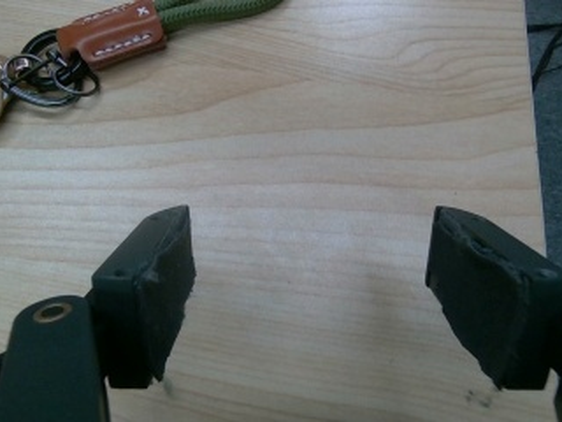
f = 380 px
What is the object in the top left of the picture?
A cord keychain with metal rings
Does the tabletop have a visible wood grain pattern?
Yes, the tabletop shows a wood grain pattern.
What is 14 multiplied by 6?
14 multiplied by 6 is 84.
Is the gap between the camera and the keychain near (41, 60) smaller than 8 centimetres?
Nope.
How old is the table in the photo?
I can't tell the table's age from the photo.
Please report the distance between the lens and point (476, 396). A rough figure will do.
11 centimetres.
